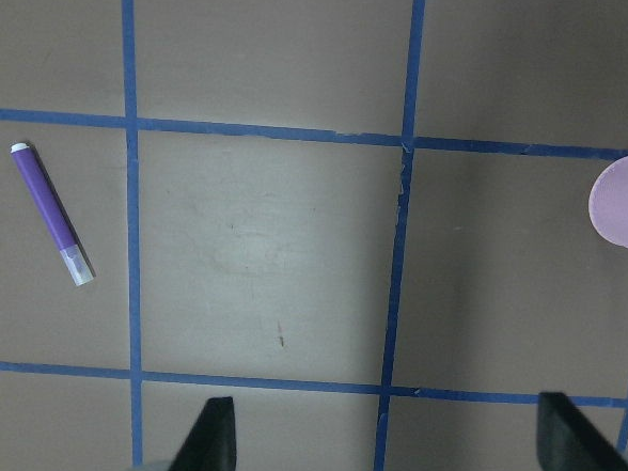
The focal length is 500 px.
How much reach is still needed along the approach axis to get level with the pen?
Approx. 0.280 metres.
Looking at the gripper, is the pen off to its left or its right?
Left, I think.
